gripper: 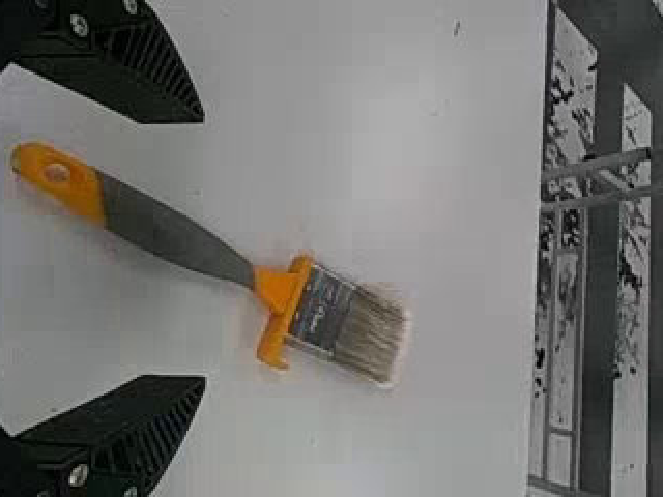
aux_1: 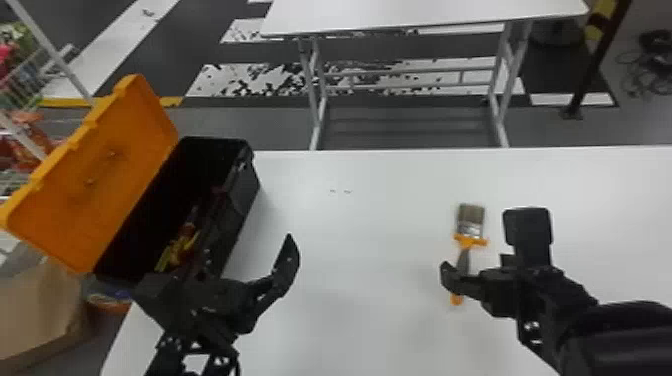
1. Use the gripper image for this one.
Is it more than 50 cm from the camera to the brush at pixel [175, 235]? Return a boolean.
False
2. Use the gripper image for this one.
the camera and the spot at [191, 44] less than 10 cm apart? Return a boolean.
False
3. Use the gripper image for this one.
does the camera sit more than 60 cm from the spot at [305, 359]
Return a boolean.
False
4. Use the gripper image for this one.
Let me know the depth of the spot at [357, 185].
30.6 cm
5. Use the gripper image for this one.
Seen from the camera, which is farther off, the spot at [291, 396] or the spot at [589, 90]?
The spot at [589, 90]
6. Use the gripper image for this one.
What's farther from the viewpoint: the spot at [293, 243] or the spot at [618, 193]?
The spot at [618, 193]
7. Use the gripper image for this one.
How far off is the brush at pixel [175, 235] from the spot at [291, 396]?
11.5 cm
